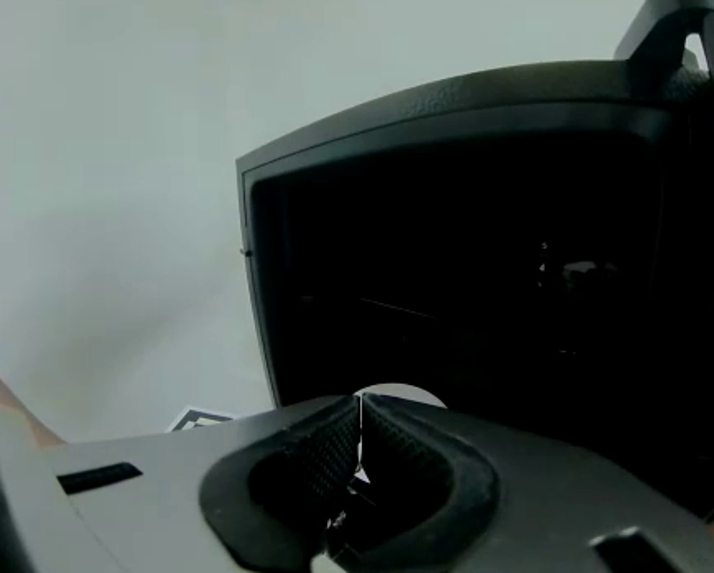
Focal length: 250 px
distance the surface at (137, 298) and the surface at (162, 132)
Use cm. Round it. 53 centimetres
What is the depth value of the surface at (331, 165), in cm? Round it. 18 centimetres
Tell me the distance between the camera and the surface at (178, 129). Use cm. Round it. 62 centimetres
What distance separates the surface at (435, 127) from the surface at (301, 134), in cm? Round it. 12 centimetres
How far off is the surface at (435, 127) from whoever took this picture, in cm? Round it. 12 centimetres
